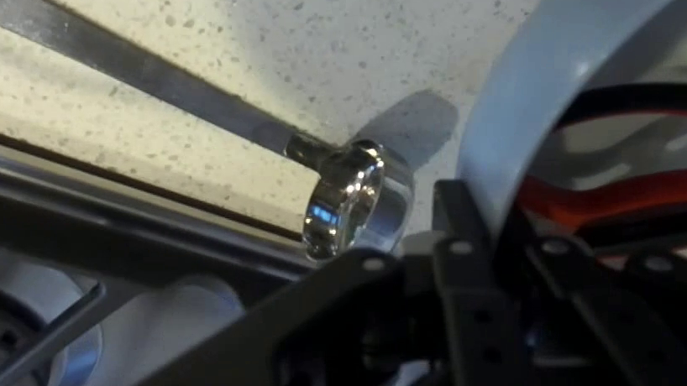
Less than 200 millimetres between the lens and point (545,113)? Answer yes or no.
yes
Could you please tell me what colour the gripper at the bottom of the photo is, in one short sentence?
The gripper is black.
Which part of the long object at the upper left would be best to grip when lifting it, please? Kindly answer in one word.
Handle
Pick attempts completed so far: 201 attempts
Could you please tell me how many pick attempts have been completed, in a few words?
201 attempts
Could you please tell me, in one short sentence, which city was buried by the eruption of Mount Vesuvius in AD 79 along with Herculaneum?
Pompeii was buried along with Herculaneum.
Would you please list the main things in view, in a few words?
Shiny metal utensil, speckled countertop, stove, red-and-black handles, curved pale rim
